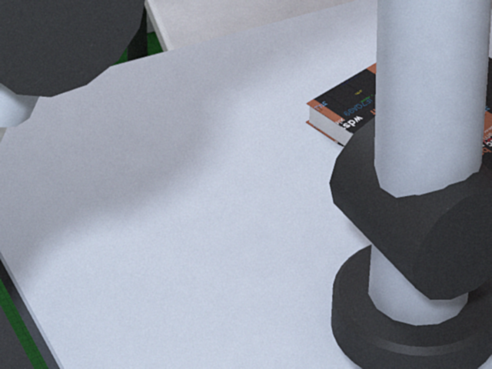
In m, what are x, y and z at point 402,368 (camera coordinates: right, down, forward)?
(0.101, 0.119, 1.265)

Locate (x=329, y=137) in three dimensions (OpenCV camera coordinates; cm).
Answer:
(6.3, -3.6, 147.0)

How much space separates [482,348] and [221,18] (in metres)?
1.053

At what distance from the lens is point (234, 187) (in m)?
1.427

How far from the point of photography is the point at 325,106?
1.469 metres

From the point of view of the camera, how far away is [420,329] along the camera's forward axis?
1268mm

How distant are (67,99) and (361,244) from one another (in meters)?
0.273

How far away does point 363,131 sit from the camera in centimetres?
124.1

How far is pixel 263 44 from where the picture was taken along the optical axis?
5.118ft

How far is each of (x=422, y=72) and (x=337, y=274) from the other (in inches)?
8.73

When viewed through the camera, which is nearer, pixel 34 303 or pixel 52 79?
pixel 52 79

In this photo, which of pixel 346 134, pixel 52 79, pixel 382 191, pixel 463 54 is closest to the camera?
pixel 52 79

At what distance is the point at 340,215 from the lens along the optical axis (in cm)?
140.4

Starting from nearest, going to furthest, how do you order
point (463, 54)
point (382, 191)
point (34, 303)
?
point (463, 54)
point (382, 191)
point (34, 303)

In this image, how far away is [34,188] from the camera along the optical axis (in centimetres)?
142.4

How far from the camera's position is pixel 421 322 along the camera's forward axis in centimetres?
127.0

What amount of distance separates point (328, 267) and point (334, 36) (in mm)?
272

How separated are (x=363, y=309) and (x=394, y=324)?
2.4 centimetres

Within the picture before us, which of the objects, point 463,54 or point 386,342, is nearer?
point 463,54

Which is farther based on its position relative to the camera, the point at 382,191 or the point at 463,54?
the point at 382,191

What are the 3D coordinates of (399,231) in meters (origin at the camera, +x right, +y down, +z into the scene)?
(0.094, 0.029, 1.203)

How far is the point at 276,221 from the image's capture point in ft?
4.589

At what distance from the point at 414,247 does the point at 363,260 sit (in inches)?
5.04
